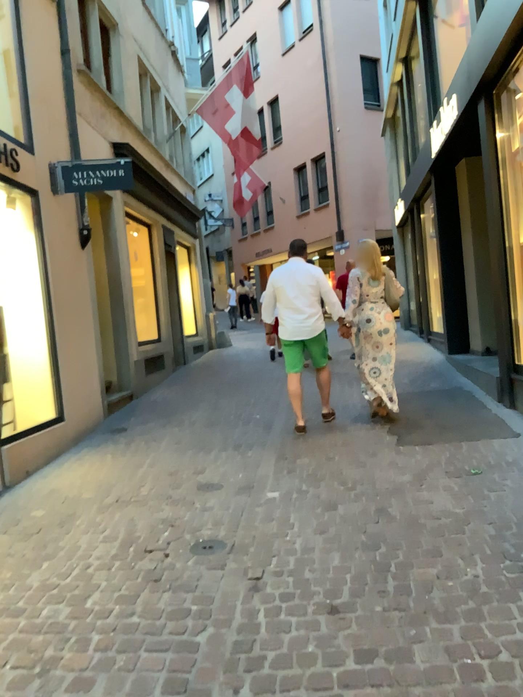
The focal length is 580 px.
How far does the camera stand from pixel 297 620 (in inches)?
92.9

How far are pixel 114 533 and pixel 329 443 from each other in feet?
6.73

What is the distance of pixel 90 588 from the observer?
109 inches

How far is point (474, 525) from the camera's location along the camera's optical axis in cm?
301

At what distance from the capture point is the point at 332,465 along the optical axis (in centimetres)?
426

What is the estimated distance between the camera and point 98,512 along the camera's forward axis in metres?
3.70

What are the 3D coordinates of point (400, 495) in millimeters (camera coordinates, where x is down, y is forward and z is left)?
(937, 3539, -848)

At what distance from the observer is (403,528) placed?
10.1ft

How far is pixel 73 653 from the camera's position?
2.28m

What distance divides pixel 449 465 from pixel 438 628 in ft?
6.10

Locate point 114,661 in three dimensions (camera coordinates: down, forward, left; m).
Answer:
(1.21, 2.21, 0.55)

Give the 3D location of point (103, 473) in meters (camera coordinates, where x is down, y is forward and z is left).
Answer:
(1.02, 4.49, 1.20)

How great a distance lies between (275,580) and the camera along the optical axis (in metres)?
2.71

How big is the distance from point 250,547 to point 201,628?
0.72 metres

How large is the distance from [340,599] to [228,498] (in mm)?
1441

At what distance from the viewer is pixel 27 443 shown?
4727mm
